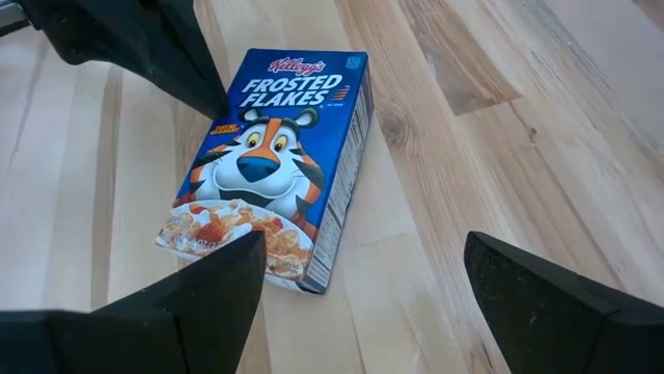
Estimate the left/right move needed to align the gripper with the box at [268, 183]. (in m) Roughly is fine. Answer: Left: 0.04 m
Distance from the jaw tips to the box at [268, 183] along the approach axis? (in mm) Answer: 42 mm
